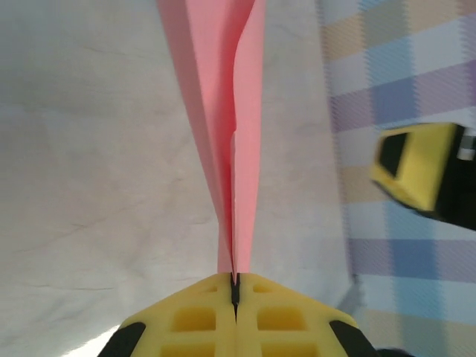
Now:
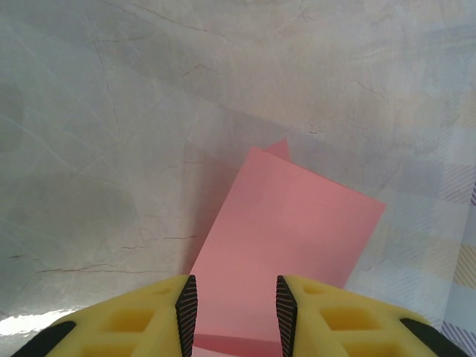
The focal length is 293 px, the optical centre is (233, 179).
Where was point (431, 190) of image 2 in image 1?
[269, 129]
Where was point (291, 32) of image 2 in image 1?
out of view
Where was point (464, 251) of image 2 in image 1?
[345, 173]
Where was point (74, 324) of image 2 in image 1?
on the gripper
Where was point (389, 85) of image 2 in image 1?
[146, 42]
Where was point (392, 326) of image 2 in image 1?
on the gripper
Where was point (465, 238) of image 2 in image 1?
[342, 161]
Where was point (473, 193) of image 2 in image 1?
[333, 121]
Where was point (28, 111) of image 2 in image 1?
out of view
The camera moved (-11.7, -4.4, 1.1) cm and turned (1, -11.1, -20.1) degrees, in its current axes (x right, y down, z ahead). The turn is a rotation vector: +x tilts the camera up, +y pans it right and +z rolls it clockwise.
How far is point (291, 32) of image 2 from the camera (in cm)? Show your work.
In image 1: out of view, so can't triangulate
Depth by eye: about 15.9 cm
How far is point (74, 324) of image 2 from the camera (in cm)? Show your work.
In image 1: it moves with the camera, so can't triangulate
Depth by eye: about 6.2 cm
